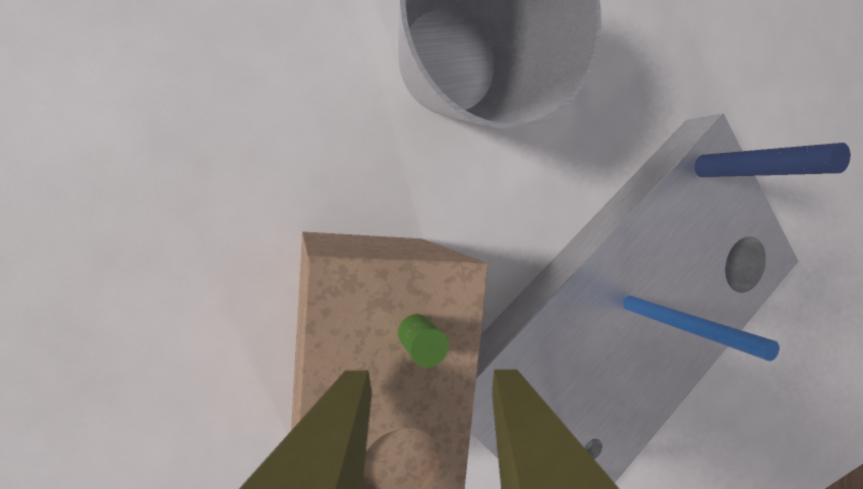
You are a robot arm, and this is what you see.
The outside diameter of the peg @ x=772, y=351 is 0.7 cm.
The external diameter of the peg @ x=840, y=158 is 1.1 cm.
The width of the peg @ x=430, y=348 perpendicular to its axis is 1.0 cm.
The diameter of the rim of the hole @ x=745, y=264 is 3.1 cm.
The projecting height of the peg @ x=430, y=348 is 1.4 cm.
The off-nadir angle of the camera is 20°.
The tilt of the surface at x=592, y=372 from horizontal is 0°.
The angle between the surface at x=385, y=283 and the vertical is 90°.
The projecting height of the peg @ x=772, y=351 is 6.4 cm.
